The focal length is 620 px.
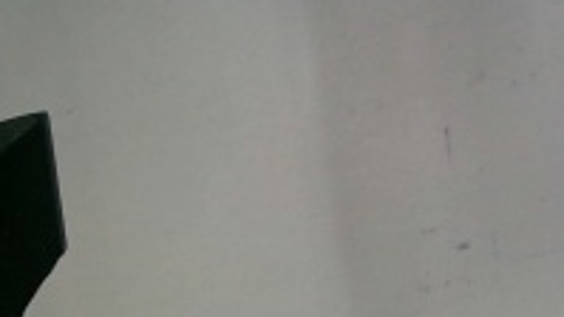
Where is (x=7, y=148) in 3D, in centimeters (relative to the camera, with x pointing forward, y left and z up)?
(8.3, 3.7, 0.1)

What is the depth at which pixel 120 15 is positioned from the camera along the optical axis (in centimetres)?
24.6

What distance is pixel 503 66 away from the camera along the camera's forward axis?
0.822 feet

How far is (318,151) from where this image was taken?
0.855 ft

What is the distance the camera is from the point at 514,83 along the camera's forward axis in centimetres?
25.2

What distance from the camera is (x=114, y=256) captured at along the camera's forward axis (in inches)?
10.78

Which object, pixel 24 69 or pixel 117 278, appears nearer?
pixel 24 69

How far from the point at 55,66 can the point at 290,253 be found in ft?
0.41

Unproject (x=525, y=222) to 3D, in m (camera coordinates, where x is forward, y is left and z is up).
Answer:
(0.269, -0.106, -0.027)

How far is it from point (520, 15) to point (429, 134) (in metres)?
0.06

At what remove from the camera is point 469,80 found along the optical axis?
0.827 ft

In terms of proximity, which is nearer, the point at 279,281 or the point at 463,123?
the point at 463,123

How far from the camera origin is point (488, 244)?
10.69 inches

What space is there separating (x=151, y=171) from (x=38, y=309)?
8.2 centimetres

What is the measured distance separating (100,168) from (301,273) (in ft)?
0.32

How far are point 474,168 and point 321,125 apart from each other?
0.223 ft

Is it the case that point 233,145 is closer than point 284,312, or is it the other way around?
point 233,145

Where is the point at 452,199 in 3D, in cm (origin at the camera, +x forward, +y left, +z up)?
(26.6, -7.3, -1.7)

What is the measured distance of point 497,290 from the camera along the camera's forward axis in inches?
10.92

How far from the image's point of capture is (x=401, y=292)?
278 mm

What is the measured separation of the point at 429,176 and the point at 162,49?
0.406 feet
